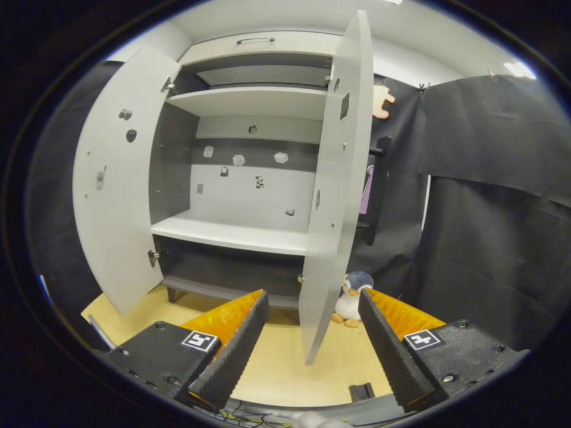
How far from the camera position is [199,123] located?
63.7 centimetres

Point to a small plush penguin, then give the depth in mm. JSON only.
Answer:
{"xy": [351, 297], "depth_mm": 563}

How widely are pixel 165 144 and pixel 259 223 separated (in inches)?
19.22

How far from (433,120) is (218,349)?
125.3 cm

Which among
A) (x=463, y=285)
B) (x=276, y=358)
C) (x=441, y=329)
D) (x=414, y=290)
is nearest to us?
(x=441, y=329)

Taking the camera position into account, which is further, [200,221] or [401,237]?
[401,237]

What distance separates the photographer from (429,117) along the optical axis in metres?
0.729

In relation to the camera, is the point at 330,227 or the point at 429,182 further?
the point at 429,182

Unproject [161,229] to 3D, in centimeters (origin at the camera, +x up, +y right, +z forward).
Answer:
(-5.1, -38.4, 49.3)

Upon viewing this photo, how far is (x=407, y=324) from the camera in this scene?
75mm

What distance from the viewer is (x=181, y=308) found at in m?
0.614

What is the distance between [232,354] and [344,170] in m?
0.210

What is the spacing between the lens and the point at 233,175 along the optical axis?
0.705 meters

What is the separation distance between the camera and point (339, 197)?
0.673ft

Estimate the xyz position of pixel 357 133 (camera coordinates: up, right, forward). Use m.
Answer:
(0.090, 0.067, 0.161)

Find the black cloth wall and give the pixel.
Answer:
(499, 208)

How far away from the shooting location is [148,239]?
0.472 m

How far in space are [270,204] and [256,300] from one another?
0.610m

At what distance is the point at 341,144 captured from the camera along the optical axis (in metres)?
0.221
